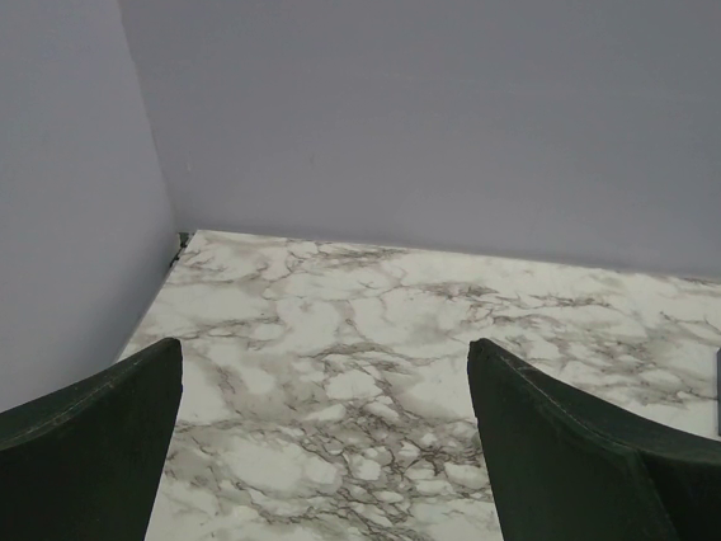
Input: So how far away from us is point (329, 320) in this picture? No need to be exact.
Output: Roughly 60 cm.
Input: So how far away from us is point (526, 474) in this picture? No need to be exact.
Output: Roughly 10 cm.
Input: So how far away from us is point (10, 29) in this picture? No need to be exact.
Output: Roughly 41 cm.
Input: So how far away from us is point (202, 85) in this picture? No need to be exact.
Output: Roughly 61 cm.
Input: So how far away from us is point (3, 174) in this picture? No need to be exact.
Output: Roughly 41 cm.
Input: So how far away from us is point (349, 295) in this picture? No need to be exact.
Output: Roughly 64 cm.
